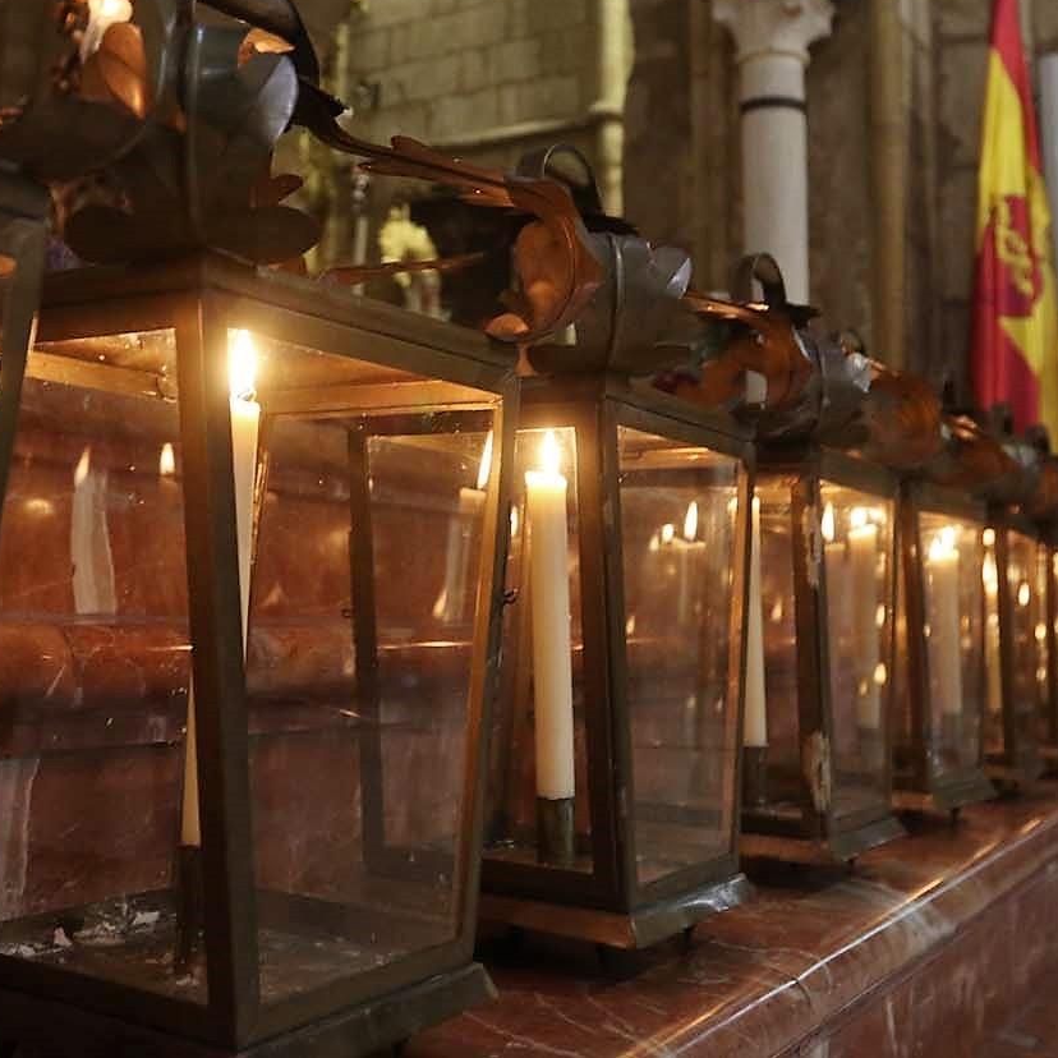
Q1. how far away is the glass lantern at [619, 668] from the camera in this shot
(Unit: m)
A1. 1.21m from the camera.

Q2. how far away is the spot at pixel [720, 191] from the camera in this shot
(Unit: m)
A2. 4.22m from the camera.

Q3. how far away is the spot at pixel [432, 852] from the camera in this shot
(Unit: m)
A3. 1.03m from the camera.

Q4. how far away is the spot at pixel [992, 13] from the camera in this shot
(Unit: m)
A4. 4.52m from the camera.

Q5. how far away is the spot at pixel [656, 153] from the camera in this shot
(Unit: m)
A5. 4.48m from the camera.

